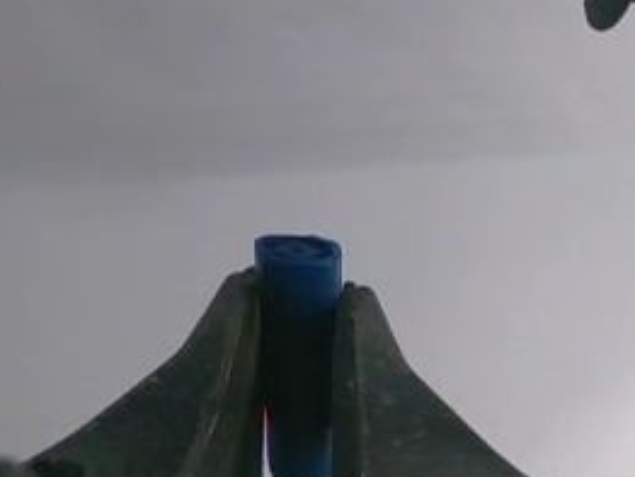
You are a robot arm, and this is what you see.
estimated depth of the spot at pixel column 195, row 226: 0.60 m
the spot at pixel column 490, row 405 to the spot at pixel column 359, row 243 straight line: 0.14 m
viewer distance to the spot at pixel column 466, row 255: 0.64 m
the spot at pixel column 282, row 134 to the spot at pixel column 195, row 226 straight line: 0.08 m
